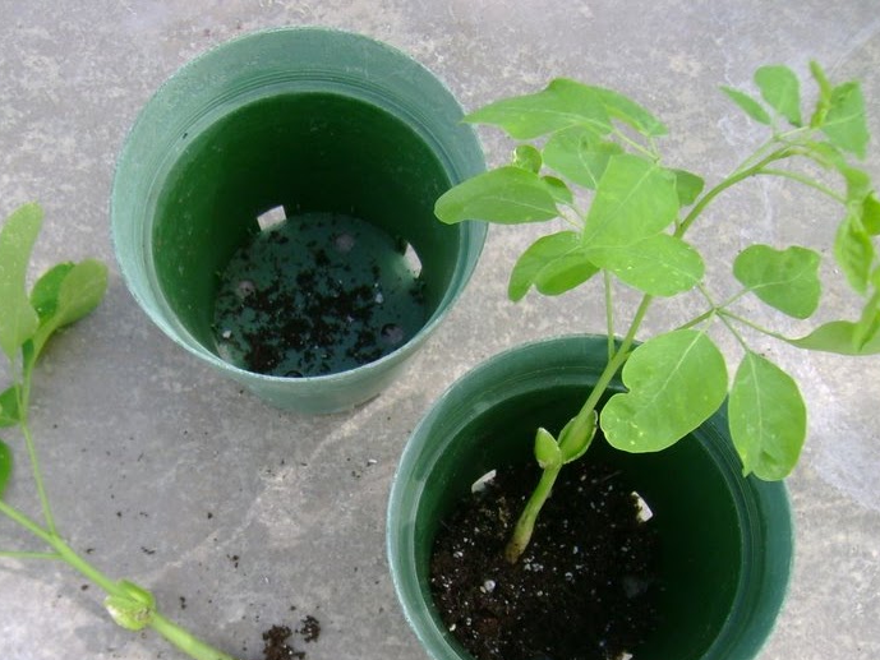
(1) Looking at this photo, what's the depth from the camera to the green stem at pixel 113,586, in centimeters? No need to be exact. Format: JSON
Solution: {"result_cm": 54}
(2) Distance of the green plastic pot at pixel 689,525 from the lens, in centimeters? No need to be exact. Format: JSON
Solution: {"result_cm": 51}
